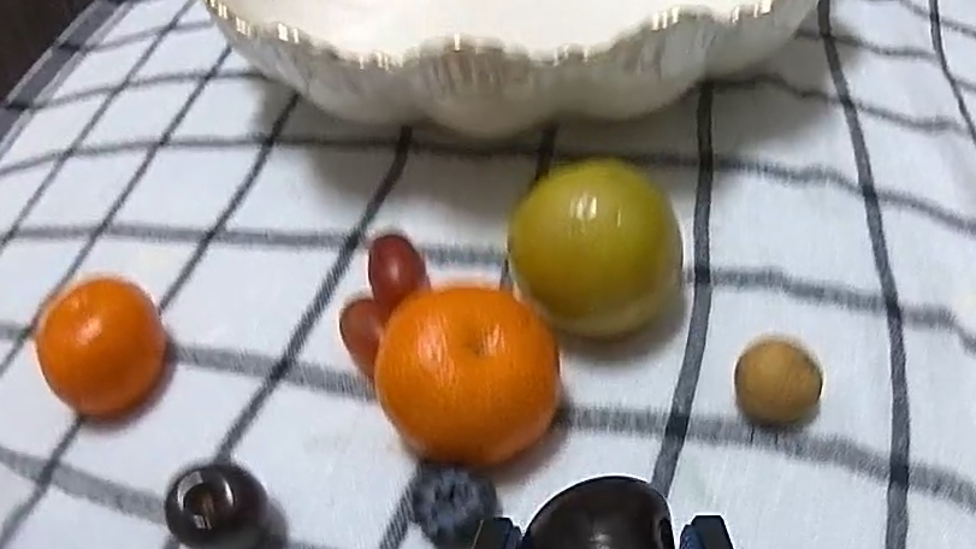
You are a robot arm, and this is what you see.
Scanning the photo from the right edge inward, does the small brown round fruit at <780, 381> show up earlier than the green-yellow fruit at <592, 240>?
yes

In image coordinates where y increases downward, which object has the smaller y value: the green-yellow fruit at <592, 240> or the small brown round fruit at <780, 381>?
the green-yellow fruit

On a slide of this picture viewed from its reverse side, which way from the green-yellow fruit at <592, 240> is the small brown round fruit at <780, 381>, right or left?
left

